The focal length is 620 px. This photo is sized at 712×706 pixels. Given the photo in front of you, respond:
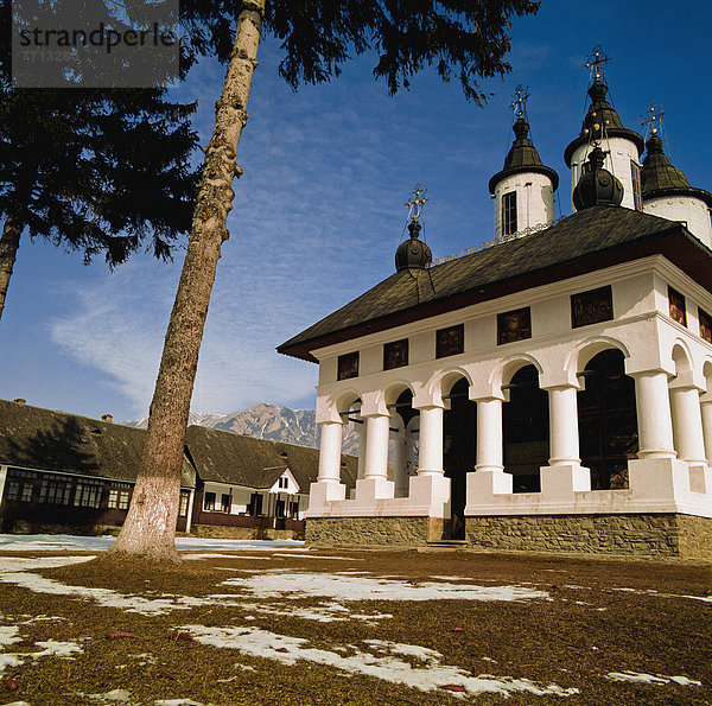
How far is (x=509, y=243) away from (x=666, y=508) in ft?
33.3

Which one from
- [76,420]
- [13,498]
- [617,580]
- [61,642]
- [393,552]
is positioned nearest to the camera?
[61,642]

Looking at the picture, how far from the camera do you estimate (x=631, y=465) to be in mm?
13695

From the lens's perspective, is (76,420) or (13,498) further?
(76,420)

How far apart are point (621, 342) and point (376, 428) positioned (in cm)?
824

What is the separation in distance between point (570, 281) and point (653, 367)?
118 inches

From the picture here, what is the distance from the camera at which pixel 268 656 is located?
2.84m

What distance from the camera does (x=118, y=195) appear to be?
1498 centimetres

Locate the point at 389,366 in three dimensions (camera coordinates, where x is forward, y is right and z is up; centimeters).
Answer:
(1994, 109, -42)

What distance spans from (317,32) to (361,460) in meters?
15.2

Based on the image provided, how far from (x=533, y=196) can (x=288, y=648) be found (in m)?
27.8

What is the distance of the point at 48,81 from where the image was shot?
1358 centimetres

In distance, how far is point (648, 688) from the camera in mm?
2768

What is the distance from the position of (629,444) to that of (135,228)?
15.5 meters

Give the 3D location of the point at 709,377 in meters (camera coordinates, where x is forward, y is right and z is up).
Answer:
(17.08, 9.77, -0.69)

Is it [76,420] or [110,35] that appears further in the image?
[76,420]

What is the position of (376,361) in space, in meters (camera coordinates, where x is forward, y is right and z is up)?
(20.44, 0.69, -0.28)

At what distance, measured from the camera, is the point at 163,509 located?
7766 mm

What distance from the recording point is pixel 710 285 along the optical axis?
1622 cm

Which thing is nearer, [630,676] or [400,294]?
[630,676]

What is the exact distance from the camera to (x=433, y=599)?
17.1 ft

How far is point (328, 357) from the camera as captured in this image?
873 inches

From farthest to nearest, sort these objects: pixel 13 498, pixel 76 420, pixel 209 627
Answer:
1. pixel 76 420
2. pixel 13 498
3. pixel 209 627
